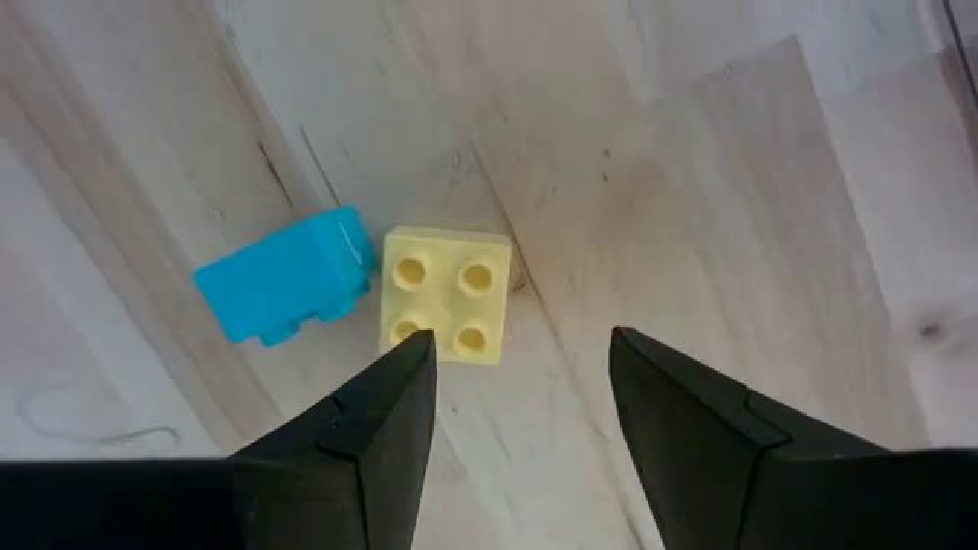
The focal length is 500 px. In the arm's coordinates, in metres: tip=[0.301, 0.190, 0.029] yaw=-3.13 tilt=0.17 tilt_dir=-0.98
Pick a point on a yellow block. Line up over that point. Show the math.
Yellow block: pixel (445, 294)
Going straight down, the gripper lands at: (535, 309)
Error right in the image ≈ -0.022 m
Error up in the image ≈ 0.010 m
Image right, in the arm's axes = (cos(yaw), sin(yaw)) = (cos(-3.13), sin(-3.13)) = (-1.000, -0.012)
Image up, in the arm's axes = (-sin(yaw), cos(yaw)) = (0.012, -1.000)
Move = error right × image right + error up × image up = -0.022 × (-1.000, -0.012) + 0.010 × (0.012, -1.000) = (0.022, -0.010) m
Target = tip + move = (0.301, 0.190) + (0.022, -0.010) = (0.323, 0.180) m
Length of the move = √(0.022² + (-0.010)²) = 0.024 m
Lined up before moving (within 0.02 m)? 0.024 ≥ 0.02, so no
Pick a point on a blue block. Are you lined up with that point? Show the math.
Blue block: pixel (286, 275)
Going straight down, the gripper lands at: (535, 309)
Error right in the image ≈ -0.056 m
Error up in the image ≈ 0.017 m
Image right, in the arm's axes = (cos(yaw), sin(yaw)) = (cos(-3.13), sin(-3.13)) = (-1.000, -0.012)
Image up, in the arm's axes = (-sin(yaw), cos(yaw)) = (0.012, -1.000)
Move = error right × image right + error up × image up = -0.056 × (-1.000, -0.012) + 0.017 × (0.012, -1.000) = (0.056, -0.016) m
Target = tip + move = (0.301, 0.190) + (0.056, -0.016) = (0.357, 0.174) m
Length of the move = √(0.056² + (-0.016)²) = 0.058 m
Lined up (within 0.02 m)? 0.058 ≥ 0.02, so no
